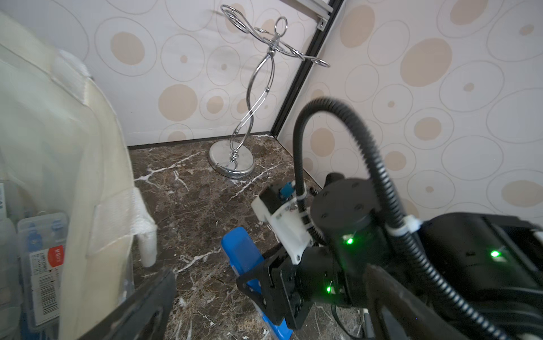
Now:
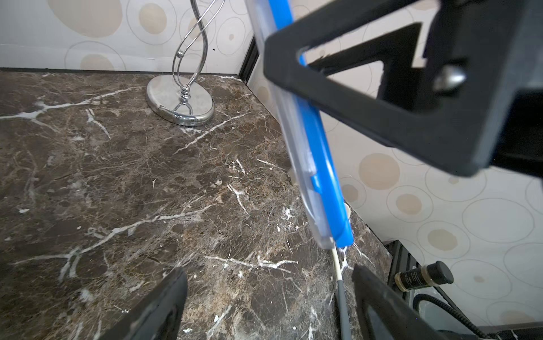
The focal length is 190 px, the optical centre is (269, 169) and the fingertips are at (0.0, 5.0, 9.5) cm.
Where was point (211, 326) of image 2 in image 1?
[261, 337]
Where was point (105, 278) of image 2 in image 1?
[192, 291]
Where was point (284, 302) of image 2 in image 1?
[316, 326]
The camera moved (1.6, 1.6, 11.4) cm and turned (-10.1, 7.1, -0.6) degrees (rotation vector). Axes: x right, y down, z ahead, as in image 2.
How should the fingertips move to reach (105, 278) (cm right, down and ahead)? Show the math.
In image 1: (192, 291)
Lens distortion: small
Corrected for the turn = (192, 291) rotated by (10.1, -7.1, 0.6) degrees = (171, 253)
Parallax in x = 171 − 105 = 66 px
Pixels from centre = 171 − 269 = -98 px
Depth = (focal length × move right − pixels from centre × move ahead) / parallax = (190 × 1.6 − (-98) × 11.4) / 66 = (304 − (-1117.2)) / 66 = 1421.2 / 66 = 21.5 cm
Right of the camera ≈ -18.6 cm
Down from the camera ≈ 11.5 cm
Offset = (right, down, depth) − fingertips = (-18.6, 11.5, 21.5) − (0.0, 5.0, 9.5) = (-18.6, 6.5, 12.0) cm
Between the fingers? no
